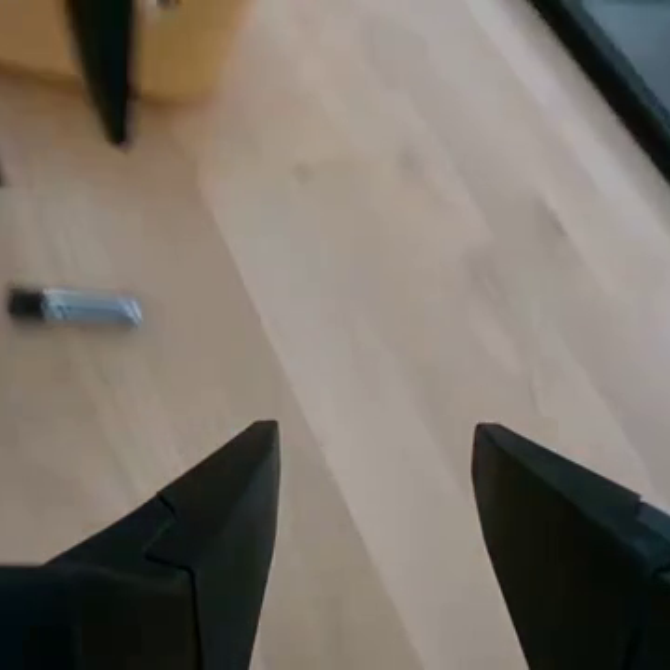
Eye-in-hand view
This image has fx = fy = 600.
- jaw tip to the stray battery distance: 148 millimeters.
